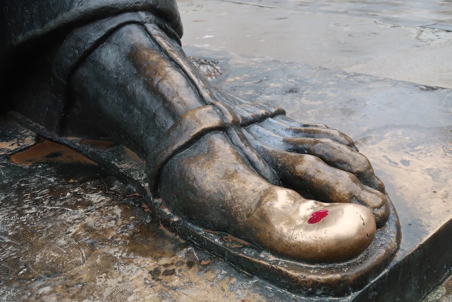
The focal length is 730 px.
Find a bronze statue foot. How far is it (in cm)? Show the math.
Location: (228, 151)
Opposite edges: (82, 63), (373, 237)
Size in pixels = √((373 - 82)² + (237 - 63)²) = 339 px
Physical size ≈ 96.5 cm
Depth = focal length × physical size / size in pixels = 730 × 96.5 / 339 = 207.8 cm
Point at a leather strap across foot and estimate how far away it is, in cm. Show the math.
Location: (211, 123)
Opposite edges: (148, 157), (284, 112)
Size in pixels = √((284 - 148)² + (157 - 112)²) = 143 px
Physical size ≈ 41.3 cm
Depth = focal length × physical size / size in pixels = 730 × 41.3 / 143 = 210.8 cm
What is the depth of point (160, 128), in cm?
219.6
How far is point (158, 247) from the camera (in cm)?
203.3
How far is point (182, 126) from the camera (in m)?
2.092
